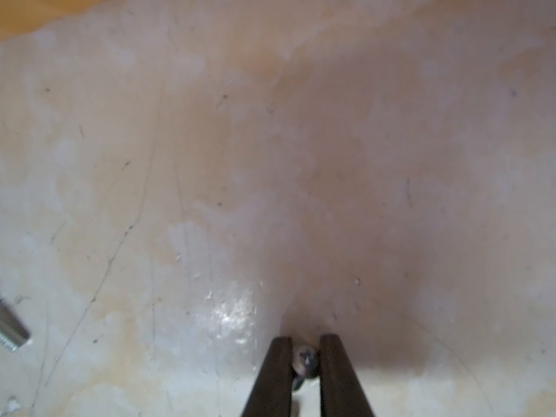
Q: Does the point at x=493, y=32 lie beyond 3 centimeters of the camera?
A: Yes.
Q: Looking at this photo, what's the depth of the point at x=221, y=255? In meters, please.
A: 0.098 meters.
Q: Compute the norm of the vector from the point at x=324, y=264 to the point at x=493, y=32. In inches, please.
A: 3.2 inches.
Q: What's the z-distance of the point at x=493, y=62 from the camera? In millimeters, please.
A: 72 millimeters.
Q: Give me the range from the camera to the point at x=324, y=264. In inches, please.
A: 3.7 inches.
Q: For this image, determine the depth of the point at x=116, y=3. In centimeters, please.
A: 8.5 centimeters.
